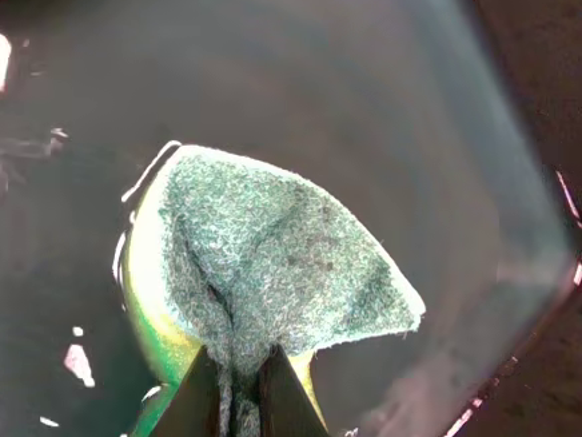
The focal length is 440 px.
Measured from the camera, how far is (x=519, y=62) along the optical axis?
143 millimetres

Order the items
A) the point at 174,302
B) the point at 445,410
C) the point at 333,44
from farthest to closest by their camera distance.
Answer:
1. the point at 445,410
2. the point at 333,44
3. the point at 174,302

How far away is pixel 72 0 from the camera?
0.306 feet

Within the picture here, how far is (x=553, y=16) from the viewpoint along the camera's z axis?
0.130m

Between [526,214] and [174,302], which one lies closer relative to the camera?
[174,302]

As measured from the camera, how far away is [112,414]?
0.103m

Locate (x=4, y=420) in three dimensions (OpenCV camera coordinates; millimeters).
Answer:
(-65, 46, 92)

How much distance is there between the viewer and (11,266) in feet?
0.298

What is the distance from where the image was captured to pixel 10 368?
92 mm

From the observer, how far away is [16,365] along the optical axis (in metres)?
0.093

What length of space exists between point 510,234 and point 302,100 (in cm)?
9.0

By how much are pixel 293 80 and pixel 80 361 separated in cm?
9.0

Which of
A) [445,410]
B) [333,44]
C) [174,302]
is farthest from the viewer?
[445,410]

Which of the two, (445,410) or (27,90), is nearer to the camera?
(27,90)

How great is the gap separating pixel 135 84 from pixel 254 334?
6.5cm

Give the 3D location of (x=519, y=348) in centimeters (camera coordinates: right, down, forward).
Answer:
(7.9, 4.5, 15.9)

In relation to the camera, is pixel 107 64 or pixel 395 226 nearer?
pixel 107 64

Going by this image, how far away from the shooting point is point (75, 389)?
0.324ft

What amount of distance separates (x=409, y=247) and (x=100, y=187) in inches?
3.66

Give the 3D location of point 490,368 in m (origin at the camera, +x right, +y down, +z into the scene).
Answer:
(0.068, 0.051, 0.156)

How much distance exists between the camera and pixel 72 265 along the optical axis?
9.7 cm

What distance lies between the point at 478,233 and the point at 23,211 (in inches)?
5.38

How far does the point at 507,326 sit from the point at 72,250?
0.473 feet
